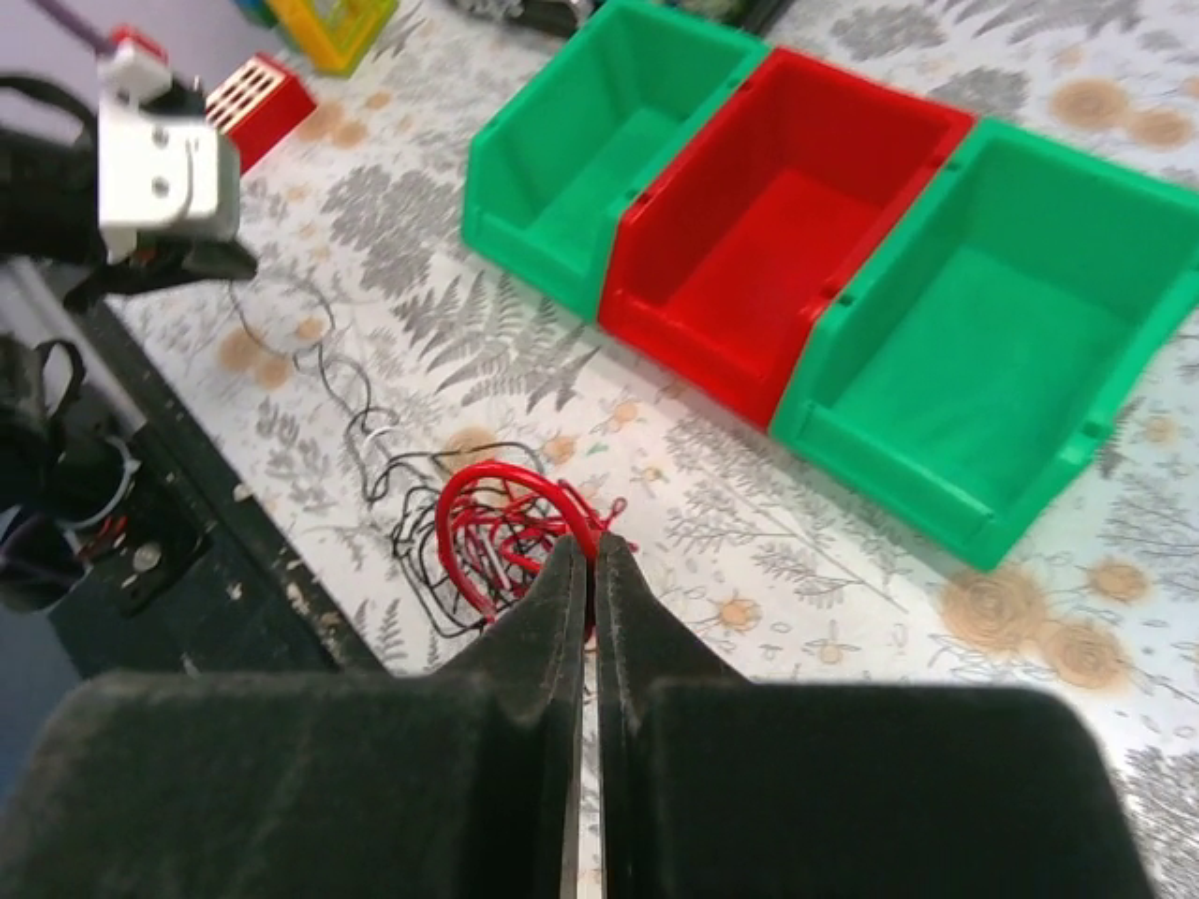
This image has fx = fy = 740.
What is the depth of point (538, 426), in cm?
44.2
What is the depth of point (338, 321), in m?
0.52
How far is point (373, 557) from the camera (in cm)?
43.5
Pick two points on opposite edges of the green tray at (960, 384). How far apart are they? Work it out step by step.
Real span ≈ 18.3 cm
Opposite edges: (881, 503), (1106, 163)
Apparent span = sqrt((1106 - 881)^2 + (503 - 163)^2) = 408 px
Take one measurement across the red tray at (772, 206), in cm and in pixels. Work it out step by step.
Real span ≈ 18.0 cm
Opposite edges: (665, 364), (859, 79)
Apparent span = sqrt((859 - 665)^2 + (364 - 79)^2) = 345 px
